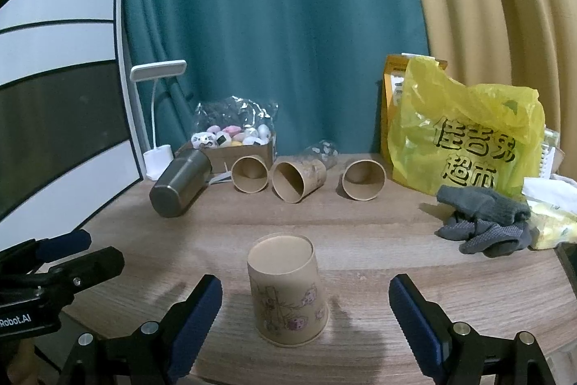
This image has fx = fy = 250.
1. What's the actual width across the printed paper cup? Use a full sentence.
The real width of the printed paper cup is roughly 56 mm.
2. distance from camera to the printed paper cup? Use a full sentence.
The depth of the printed paper cup is 174 mm.
